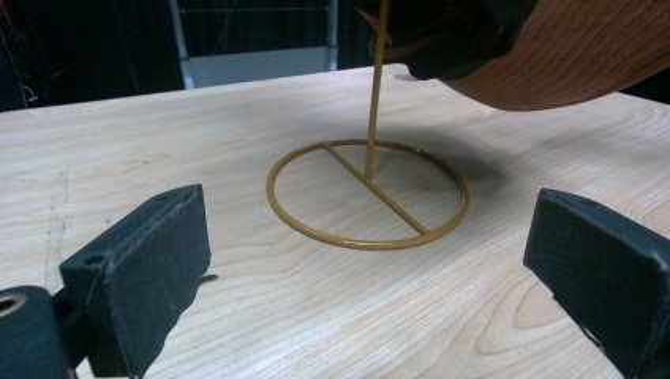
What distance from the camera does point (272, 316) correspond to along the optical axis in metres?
0.173

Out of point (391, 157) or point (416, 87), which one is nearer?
point (391, 157)

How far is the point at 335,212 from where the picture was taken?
0.819 ft

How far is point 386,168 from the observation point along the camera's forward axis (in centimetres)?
30.8

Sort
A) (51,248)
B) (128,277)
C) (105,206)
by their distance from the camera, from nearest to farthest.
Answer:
(128,277) → (51,248) → (105,206)

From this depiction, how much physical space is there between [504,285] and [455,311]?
1.52 inches

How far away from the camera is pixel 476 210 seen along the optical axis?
255 millimetres

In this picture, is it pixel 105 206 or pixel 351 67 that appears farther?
pixel 351 67

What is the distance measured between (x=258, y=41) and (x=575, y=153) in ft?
6.260

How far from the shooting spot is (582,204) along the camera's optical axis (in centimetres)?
7.7

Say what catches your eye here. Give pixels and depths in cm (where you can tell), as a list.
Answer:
- thin gold wire stand (367,193)
- brim (569,54): 20.6 cm

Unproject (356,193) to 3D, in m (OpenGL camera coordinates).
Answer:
(0.017, -0.003, -0.272)

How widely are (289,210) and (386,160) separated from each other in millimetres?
115

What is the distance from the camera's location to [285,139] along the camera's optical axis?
1.154ft

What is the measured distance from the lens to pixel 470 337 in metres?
0.166

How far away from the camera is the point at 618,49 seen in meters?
0.195

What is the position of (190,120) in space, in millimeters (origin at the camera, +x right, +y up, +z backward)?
(-164, 78, -387)
